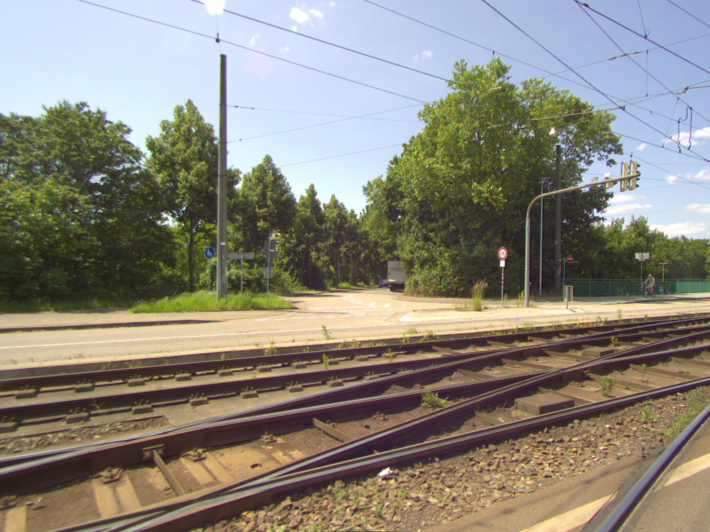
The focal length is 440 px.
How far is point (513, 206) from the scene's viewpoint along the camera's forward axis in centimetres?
3502

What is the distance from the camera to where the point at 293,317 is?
15.0 m

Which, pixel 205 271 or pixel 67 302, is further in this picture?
pixel 205 271

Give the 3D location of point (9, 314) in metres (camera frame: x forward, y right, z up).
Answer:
(13.97, -10.90, -1.49)

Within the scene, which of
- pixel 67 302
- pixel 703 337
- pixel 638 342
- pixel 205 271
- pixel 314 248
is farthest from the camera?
pixel 314 248

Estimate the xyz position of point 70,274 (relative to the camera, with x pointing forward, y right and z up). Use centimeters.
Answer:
(2073, -1334, -37)

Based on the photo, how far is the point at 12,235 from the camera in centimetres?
1867

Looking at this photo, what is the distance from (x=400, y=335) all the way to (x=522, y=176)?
25.4 meters

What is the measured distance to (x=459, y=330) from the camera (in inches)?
444

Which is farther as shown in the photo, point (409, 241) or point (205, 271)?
point (409, 241)

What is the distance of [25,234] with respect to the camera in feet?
61.5

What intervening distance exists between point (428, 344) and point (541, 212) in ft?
102

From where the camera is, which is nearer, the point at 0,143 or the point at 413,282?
the point at 0,143

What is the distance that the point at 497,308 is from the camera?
60.1ft

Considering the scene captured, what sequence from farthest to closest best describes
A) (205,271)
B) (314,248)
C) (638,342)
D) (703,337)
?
1. (314,248)
2. (205,271)
3. (703,337)
4. (638,342)

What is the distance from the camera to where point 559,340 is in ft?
31.8

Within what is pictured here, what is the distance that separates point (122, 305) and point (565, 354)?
56.5 feet

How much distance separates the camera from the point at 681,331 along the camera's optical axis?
36.6 feet

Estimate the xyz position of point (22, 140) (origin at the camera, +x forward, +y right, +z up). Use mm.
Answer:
(22635, -16938, 6161)

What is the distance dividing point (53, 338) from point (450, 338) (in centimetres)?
906

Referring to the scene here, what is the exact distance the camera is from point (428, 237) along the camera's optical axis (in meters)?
41.7

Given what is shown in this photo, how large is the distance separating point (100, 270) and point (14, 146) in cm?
742

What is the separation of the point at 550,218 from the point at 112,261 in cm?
3193
